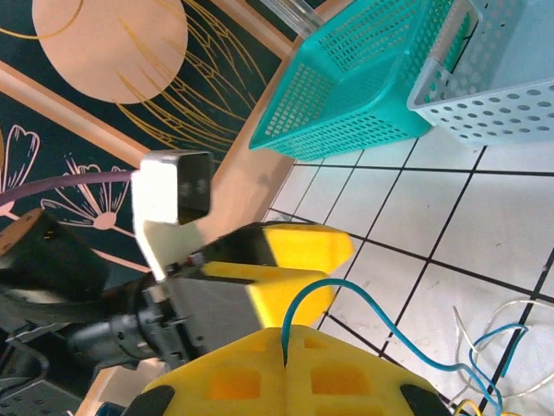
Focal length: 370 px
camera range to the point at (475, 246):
0.32 m
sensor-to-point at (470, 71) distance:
0.38 m
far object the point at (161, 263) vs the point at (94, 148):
the point at (94, 148)
